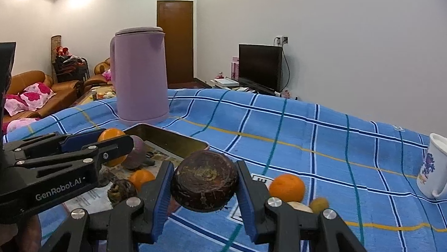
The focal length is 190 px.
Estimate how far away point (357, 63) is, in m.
0.99
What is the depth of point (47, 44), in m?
3.01
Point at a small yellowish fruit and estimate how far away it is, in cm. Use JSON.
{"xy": [318, 202], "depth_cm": 17.6}
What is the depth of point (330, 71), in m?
1.24
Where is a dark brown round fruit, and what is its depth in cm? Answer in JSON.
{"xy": [204, 186], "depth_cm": 9.7}
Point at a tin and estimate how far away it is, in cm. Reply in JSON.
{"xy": [168, 140], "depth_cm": 31.2}
